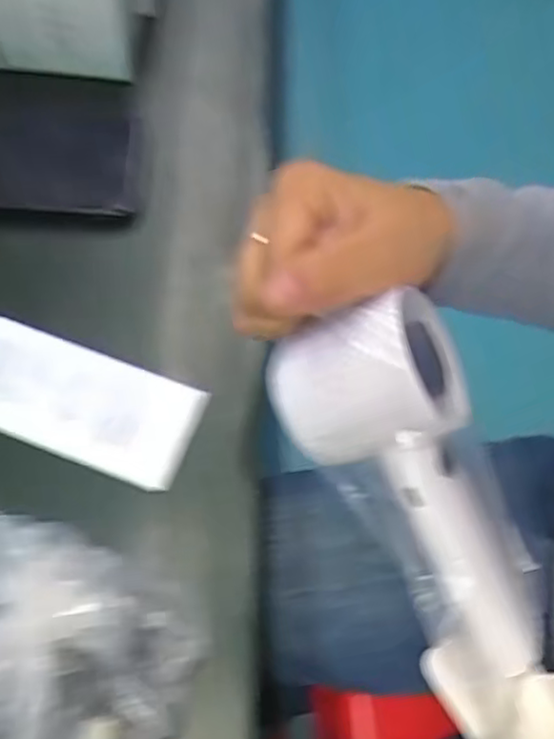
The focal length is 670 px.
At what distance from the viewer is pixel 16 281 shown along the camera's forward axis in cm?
36.0

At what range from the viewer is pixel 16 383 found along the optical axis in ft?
1.08

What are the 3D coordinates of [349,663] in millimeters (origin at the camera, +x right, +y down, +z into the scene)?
(49, 199, 450)

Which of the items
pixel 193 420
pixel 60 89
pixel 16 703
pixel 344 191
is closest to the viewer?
pixel 16 703

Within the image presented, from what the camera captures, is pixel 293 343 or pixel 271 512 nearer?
pixel 293 343

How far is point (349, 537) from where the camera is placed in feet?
1.46

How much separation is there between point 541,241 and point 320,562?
239mm

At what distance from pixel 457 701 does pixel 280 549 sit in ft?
0.47

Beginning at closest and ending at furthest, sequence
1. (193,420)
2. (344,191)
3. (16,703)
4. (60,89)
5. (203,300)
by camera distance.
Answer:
(16,703)
(344,191)
(193,420)
(203,300)
(60,89)

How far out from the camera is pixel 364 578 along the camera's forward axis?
44.5 cm

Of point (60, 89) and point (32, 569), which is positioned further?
point (60, 89)

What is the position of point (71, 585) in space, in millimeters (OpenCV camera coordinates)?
(-73, 78, 234)

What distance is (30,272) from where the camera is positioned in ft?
1.20

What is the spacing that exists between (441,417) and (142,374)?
16.1 centimetres

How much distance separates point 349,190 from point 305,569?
273 millimetres

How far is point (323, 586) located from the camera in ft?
1.46

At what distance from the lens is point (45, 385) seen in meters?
0.33

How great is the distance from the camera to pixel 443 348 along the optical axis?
0.26m

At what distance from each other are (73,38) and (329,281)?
0.887 feet

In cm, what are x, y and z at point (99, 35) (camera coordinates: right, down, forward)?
(-10.5, -19.7, 40.3)

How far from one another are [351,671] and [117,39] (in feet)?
1.42

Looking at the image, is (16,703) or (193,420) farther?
(193,420)

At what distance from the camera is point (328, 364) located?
0.24m
